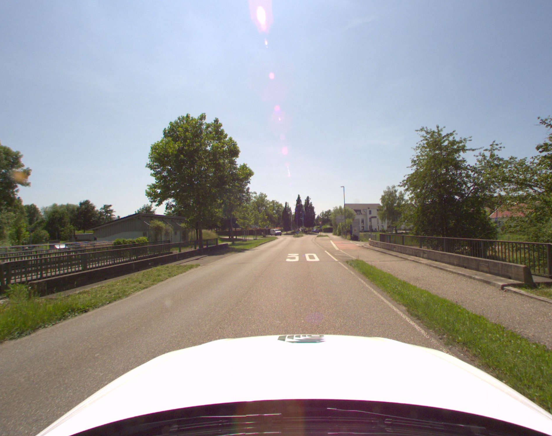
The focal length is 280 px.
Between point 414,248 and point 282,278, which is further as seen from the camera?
point 414,248

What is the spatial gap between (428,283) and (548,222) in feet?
13.9

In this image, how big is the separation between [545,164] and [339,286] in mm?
9031

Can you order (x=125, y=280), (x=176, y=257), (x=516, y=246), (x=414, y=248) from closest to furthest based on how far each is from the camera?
(x=516, y=246)
(x=125, y=280)
(x=414, y=248)
(x=176, y=257)

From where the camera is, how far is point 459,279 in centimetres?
773

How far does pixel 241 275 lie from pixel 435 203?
1548cm

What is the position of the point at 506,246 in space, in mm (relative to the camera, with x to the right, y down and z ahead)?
(7334, 889, 8443)

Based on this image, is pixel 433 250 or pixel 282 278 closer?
pixel 282 278

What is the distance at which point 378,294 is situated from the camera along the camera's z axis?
244 inches

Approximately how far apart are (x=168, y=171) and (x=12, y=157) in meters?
25.1

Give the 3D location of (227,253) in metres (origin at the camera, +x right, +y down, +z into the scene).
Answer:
(-3.37, 2.49, 20.39)

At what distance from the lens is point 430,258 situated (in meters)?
11.5

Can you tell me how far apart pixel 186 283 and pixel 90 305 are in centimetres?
262

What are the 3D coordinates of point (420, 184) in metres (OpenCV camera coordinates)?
(9.92, -2.27, 18.77)

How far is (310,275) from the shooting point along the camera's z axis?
8963 millimetres

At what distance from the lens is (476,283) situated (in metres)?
7.10

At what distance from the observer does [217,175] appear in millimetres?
29246

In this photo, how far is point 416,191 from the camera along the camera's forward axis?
2172 cm

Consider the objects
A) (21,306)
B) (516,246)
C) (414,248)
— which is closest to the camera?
(21,306)

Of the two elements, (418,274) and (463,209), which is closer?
(418,274)

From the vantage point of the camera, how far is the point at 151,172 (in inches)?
1102

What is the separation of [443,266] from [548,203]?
3.90 meters

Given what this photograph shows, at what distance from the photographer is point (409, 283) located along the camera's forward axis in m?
7.65
